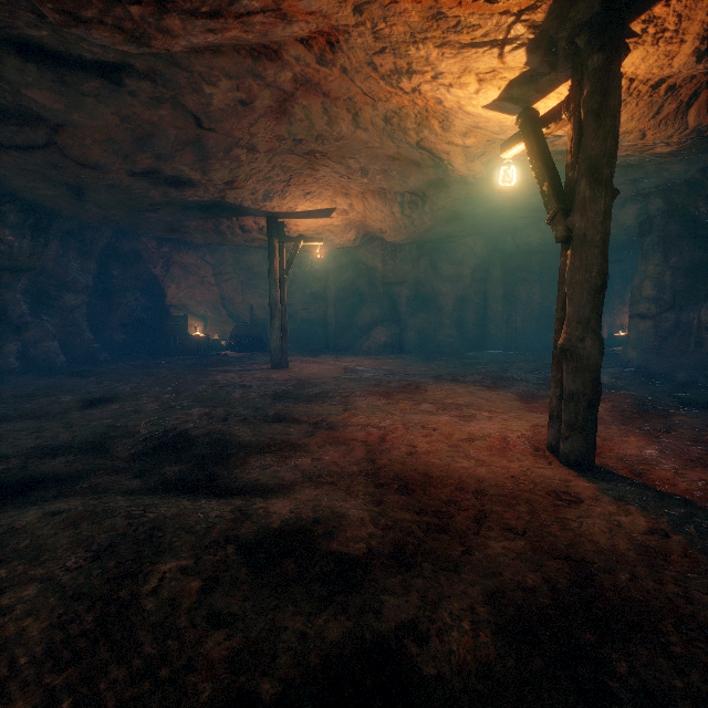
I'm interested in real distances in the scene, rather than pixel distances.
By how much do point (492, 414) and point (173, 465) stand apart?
4.85 meters

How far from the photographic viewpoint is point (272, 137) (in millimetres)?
7355

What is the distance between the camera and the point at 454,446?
179 inches

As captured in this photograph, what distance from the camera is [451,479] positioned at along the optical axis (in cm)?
371

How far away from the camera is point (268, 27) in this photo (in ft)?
13.3

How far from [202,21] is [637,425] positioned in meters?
7.67

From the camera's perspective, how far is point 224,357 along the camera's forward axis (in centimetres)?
1377

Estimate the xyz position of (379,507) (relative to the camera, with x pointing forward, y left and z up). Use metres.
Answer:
(3.17, -0.23, -1.37)

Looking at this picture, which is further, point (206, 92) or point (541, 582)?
point (206, 92)

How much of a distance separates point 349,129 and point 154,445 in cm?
657

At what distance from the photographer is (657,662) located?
1.79 meters

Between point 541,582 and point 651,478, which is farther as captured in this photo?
point 651,478

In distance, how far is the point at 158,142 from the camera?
650cm

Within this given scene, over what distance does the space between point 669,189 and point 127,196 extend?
1413 centimetres

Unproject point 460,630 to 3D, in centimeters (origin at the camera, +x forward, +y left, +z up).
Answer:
(191, -58, -149)

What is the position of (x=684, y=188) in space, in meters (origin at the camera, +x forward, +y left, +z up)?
(9.22, -8.60, 4.31)

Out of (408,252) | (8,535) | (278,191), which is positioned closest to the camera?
(8,535)

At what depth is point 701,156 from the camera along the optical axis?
7.77 m

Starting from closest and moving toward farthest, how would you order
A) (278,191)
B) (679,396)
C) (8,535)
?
(8,535) < (679,396) < (278,191)

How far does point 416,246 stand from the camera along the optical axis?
15.1 metres

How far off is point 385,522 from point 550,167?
4337mm

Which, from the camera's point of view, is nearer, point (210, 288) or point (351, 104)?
point (351, 104)

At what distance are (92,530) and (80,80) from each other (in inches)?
234
